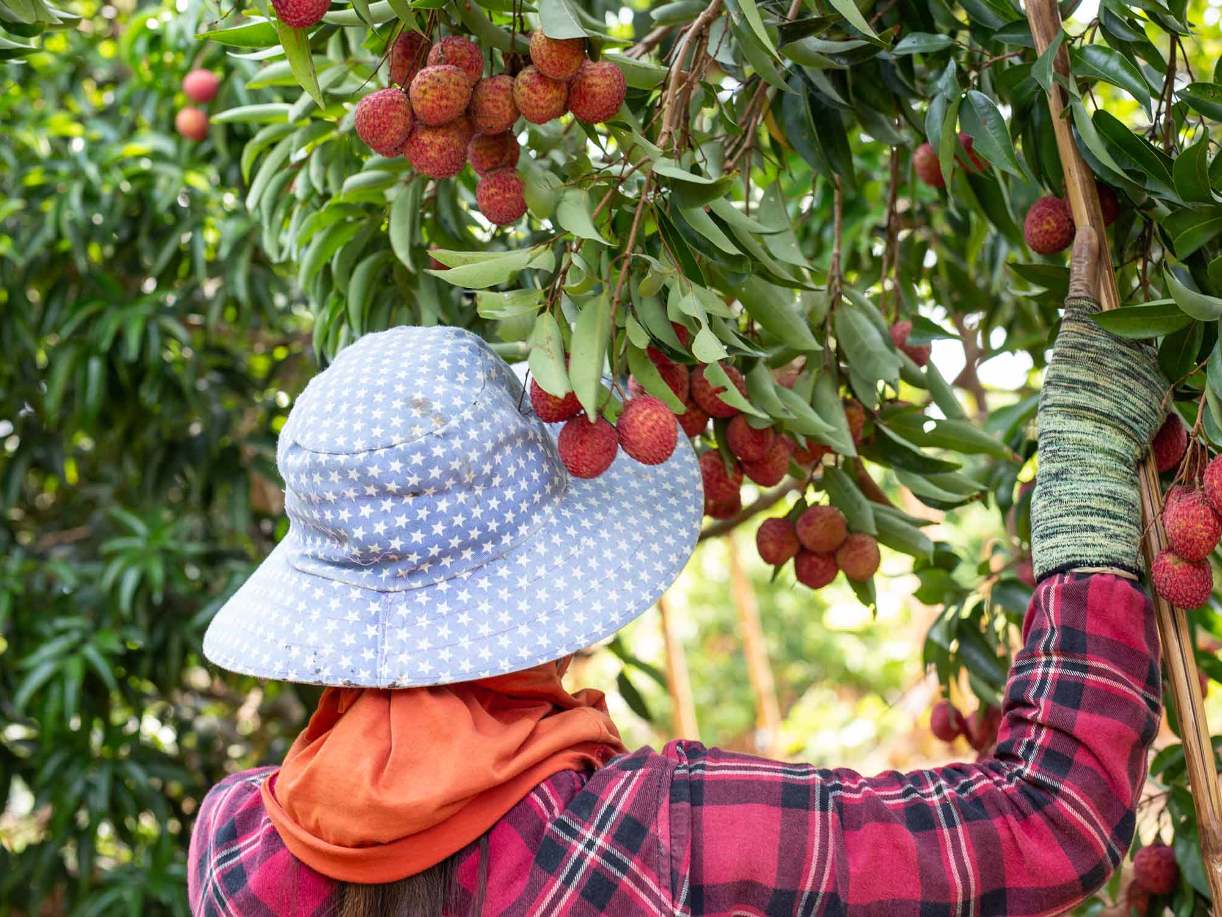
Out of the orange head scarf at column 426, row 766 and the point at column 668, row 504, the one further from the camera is the point at column 668, row 504.
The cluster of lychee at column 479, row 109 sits 120.2 centimeters from the camera.
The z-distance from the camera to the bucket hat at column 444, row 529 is 110.8 centimeters.
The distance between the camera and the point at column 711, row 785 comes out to 109.9 centimeters.
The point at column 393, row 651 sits 108.8 centimeters from the camera.
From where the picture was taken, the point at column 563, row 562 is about 115.7 centimeters away.
